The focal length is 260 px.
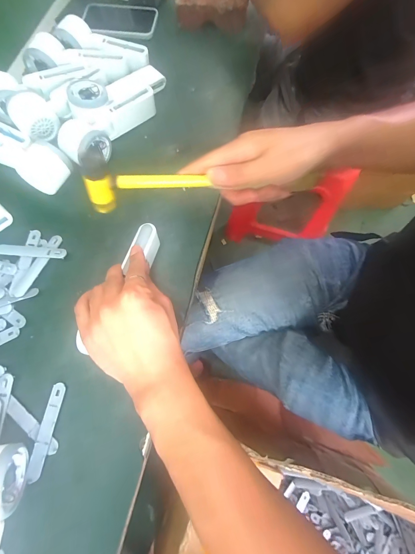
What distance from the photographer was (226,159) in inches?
10.43

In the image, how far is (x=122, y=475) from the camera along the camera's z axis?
0.955 feet

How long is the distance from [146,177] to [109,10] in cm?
47.2

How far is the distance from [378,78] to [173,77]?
368 mm

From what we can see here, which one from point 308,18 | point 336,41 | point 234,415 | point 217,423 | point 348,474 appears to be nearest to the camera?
point 217,423

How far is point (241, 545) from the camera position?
0.18 meters

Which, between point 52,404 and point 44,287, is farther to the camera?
point 44,287

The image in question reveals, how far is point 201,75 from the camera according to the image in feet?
1.42

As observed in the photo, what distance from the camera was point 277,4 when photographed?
0.36 meters

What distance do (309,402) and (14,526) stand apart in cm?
38.4

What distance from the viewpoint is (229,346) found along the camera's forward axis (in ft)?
1.60

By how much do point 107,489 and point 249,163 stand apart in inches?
14.74

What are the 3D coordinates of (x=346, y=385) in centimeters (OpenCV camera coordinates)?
(19.9, 15.4, 40.0)

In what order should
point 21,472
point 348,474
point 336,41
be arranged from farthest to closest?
point 348,474 → point 336,41 → point 21,472

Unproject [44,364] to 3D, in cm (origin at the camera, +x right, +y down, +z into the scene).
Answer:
(-20.0, 10.6, 31.3)

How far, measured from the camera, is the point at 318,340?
43.4 cm

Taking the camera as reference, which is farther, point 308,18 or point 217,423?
point 308,18

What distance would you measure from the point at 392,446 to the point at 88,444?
41.4cm

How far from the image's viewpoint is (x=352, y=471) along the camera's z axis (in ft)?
1.77

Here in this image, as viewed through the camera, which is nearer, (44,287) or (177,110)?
(44,287)

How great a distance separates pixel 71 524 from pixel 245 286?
351 mm

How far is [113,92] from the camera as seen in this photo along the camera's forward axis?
0.39 metres

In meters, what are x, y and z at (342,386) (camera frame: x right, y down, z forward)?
(0.193, 0.157, 0.400)
